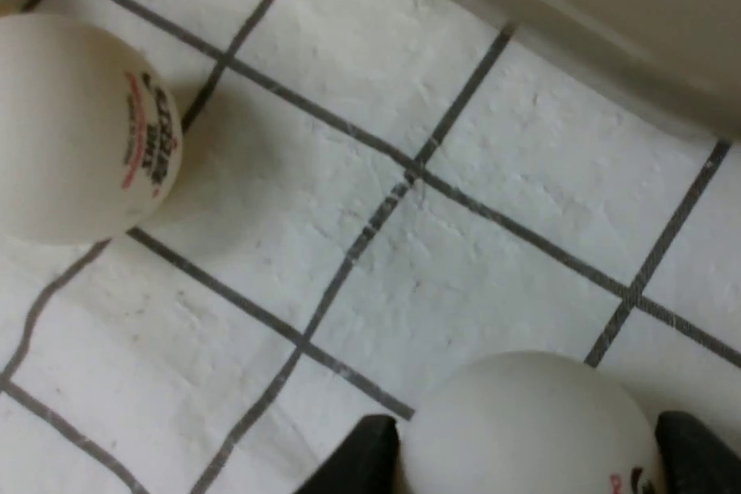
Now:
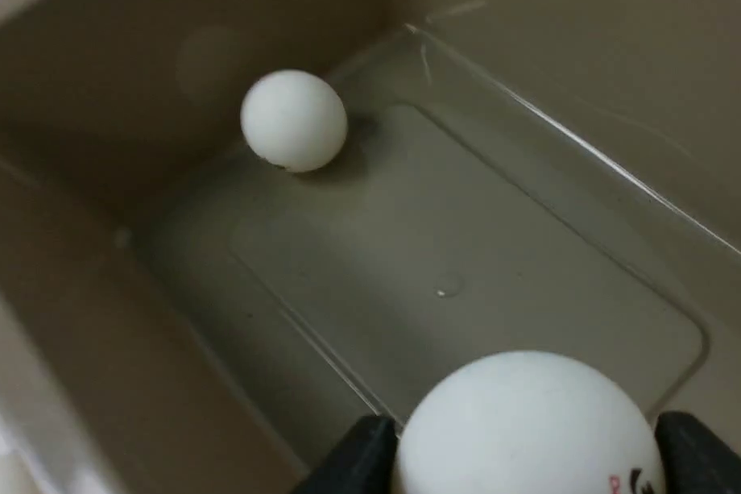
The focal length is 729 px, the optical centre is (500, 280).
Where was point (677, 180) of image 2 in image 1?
out of view
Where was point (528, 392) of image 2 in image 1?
moved
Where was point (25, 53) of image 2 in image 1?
out of view
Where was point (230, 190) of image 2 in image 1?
out of view
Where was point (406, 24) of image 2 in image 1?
out of view
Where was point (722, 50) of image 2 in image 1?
out of view
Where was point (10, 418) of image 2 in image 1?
out of view
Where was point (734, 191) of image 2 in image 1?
out of view
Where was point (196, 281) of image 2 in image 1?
out of view
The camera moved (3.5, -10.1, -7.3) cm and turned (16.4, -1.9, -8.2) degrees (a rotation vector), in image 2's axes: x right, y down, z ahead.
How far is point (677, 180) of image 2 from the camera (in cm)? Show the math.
Match in image 1: out of view, so can't triangulate
Depth by eye ≈ 28.0 cm
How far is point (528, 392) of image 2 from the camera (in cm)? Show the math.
Match in image 1: it moved, so can't triangulate
Depth by eye ≈ 10.1 cm
